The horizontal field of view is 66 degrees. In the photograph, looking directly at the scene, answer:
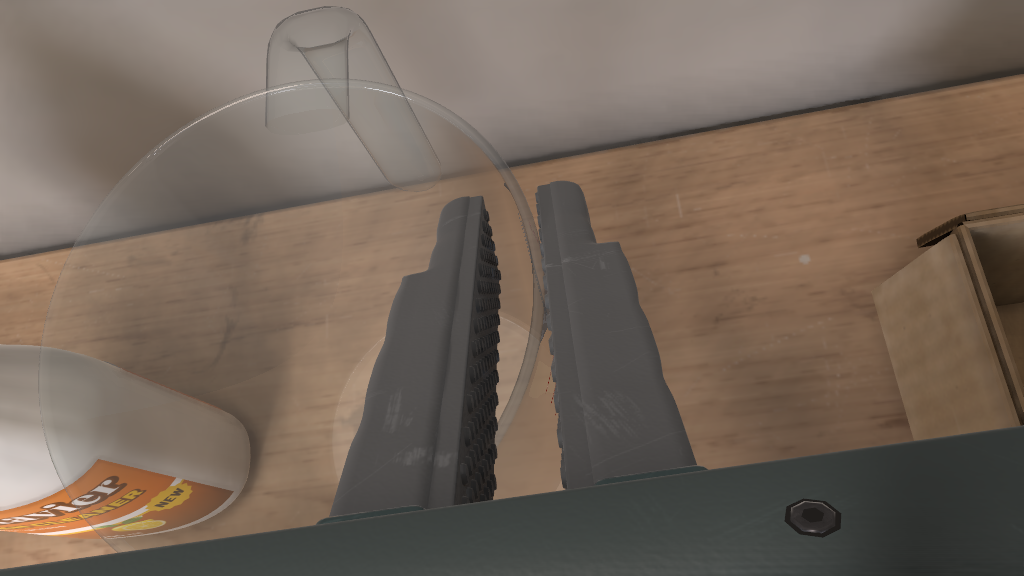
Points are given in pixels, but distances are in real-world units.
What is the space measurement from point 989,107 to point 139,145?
381 mm

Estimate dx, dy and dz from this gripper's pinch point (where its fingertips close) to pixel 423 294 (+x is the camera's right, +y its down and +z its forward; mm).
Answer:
(-19, 16, -56)

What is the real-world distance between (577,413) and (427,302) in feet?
0.159

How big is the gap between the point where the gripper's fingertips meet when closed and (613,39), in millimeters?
142

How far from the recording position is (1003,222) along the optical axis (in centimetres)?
24.2

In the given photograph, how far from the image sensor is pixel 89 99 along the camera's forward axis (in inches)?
12.62

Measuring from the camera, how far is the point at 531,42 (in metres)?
0.312

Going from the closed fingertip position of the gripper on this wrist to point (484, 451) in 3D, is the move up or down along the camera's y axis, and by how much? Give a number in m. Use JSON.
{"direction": "down", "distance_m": 0.041}

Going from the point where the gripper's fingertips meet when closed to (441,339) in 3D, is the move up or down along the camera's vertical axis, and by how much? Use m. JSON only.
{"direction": "down", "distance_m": 0.023}

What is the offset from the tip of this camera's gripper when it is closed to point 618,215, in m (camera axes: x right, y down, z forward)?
(0.048, -0.019, 0.162)

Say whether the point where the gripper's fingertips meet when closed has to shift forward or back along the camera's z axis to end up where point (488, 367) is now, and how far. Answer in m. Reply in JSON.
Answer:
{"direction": "back", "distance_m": 0.056}

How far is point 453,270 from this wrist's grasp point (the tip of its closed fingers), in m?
0.051

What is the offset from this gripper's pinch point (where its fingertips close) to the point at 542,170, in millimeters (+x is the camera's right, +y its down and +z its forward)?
(13, -43, 179)

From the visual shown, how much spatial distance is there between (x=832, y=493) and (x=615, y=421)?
36 mm

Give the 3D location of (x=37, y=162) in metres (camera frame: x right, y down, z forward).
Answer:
(-0.215, -0.057, 0.358)

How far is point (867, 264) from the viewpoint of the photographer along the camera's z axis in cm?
33.8

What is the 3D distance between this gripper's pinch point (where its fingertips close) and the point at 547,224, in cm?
3.3

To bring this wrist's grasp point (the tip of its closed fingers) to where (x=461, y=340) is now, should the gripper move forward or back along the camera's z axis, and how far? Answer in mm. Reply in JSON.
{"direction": "back", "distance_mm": 73}

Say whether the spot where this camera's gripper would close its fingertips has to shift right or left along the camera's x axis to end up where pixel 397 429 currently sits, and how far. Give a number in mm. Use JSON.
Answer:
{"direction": "left", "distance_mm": 18}

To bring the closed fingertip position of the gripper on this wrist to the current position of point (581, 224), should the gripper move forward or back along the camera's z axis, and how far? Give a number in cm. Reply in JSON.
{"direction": "back", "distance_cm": 3.6}
